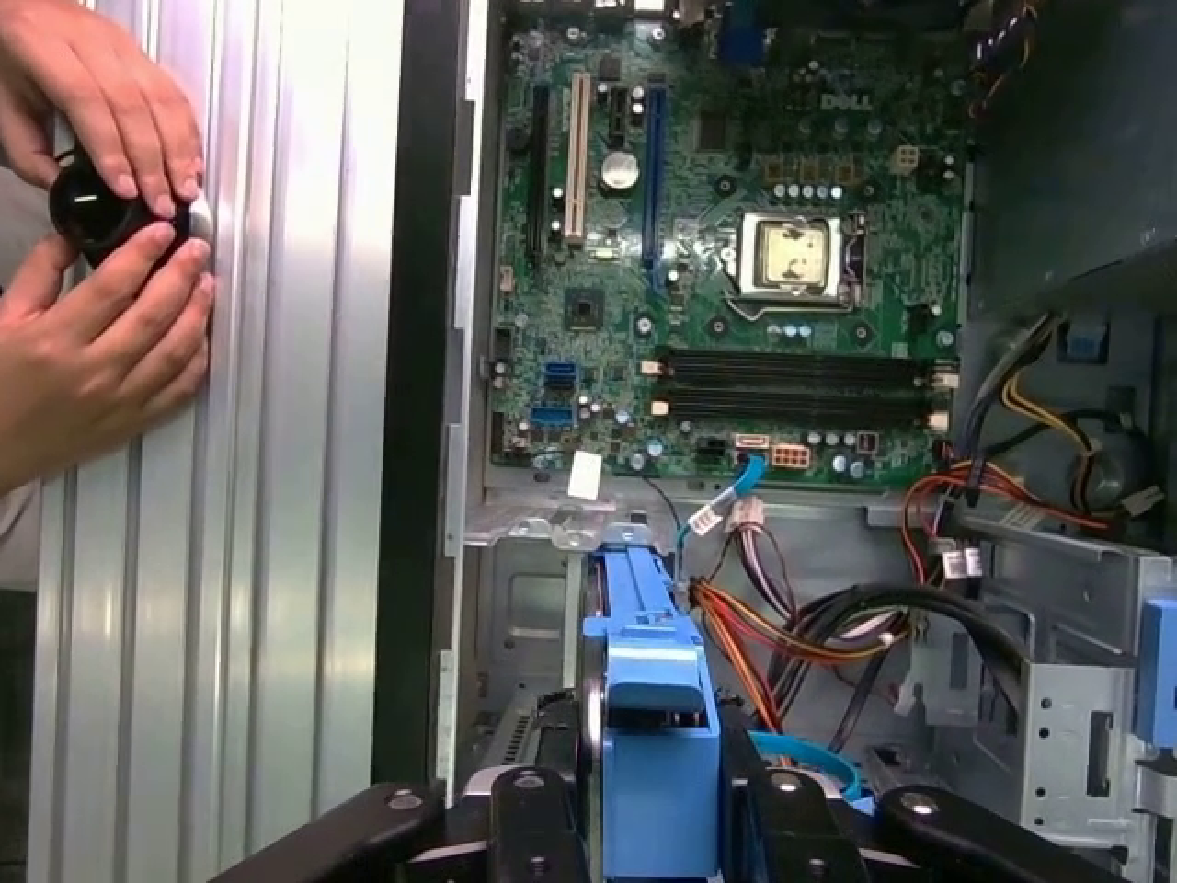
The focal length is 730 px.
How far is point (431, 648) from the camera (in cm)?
23.9
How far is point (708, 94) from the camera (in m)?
0.384
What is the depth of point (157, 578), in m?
0.422
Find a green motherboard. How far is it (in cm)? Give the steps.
Location: (729, 280)
Endpoints: (498, 240), (959, 264)
Span in pixels = √((959 - 498)² + (264 - 240)²) = 462 px
Physical span ≈ 24.4 cm
Distance from the camera = focal length × physical span / span in pixels = 730 × 24.4 / 462 = 38.6 cm
